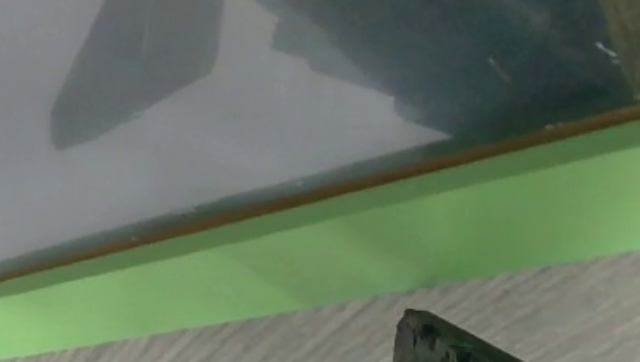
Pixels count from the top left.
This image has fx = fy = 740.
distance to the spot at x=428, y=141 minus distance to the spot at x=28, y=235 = -33 millimetres
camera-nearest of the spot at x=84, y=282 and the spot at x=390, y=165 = the spot at x=390, y=165
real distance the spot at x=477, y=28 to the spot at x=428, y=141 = 23 millimetres
